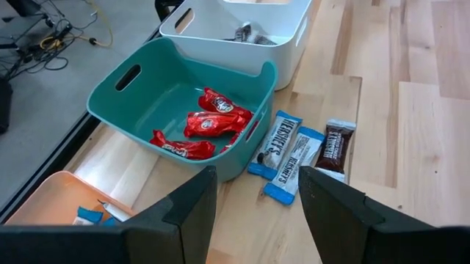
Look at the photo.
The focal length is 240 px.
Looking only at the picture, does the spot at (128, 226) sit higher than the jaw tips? no
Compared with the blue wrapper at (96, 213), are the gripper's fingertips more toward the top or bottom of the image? top
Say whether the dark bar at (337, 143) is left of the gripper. no
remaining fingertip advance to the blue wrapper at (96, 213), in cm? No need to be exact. 11cm
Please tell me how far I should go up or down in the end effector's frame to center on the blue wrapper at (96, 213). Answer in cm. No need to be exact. down: 11cm
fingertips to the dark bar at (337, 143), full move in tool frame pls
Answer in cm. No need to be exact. right: 10cm, down: 4cm, forward: 15cm
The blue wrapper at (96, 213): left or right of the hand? left
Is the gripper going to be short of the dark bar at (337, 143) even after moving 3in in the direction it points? yes
